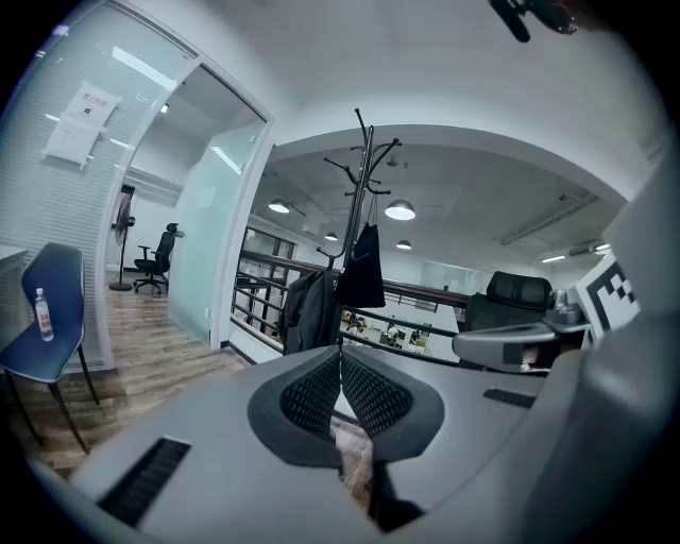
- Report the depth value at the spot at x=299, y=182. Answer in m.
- 3.92m.
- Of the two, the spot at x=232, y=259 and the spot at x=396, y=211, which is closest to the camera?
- The spot at x=232, y=259.
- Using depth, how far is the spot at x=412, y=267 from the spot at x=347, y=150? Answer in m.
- 4.17m.
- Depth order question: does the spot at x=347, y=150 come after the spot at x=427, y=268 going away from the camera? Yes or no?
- No.
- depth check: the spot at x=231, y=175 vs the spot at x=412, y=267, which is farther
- The spot at x=412, y=267.
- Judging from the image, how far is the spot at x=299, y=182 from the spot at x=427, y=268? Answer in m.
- 4.90m.
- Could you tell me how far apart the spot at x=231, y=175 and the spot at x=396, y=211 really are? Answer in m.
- 2.35m.
